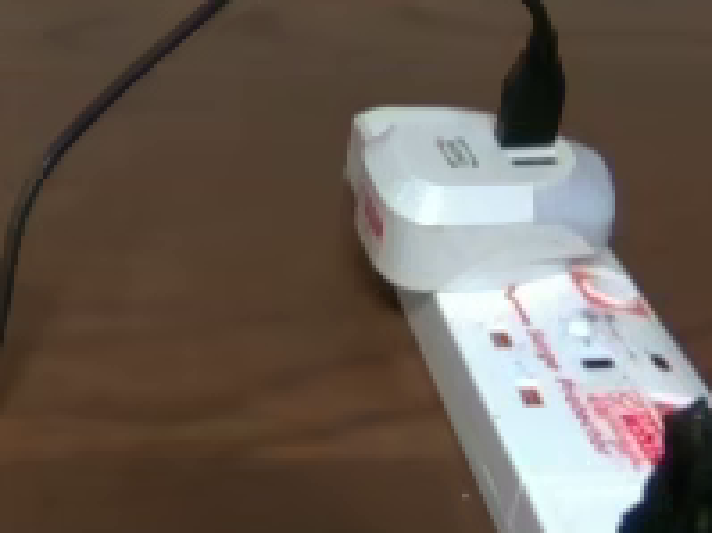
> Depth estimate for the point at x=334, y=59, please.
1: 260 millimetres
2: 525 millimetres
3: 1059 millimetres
2
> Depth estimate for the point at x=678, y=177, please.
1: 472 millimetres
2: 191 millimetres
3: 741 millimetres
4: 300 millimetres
1
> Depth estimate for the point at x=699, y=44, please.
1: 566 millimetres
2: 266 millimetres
1
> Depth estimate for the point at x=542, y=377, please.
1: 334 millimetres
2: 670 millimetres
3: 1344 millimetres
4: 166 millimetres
1
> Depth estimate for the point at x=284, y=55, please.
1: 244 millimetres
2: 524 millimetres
2
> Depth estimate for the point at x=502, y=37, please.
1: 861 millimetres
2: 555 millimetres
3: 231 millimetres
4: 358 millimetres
2
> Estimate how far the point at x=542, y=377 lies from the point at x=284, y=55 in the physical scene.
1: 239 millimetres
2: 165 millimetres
1
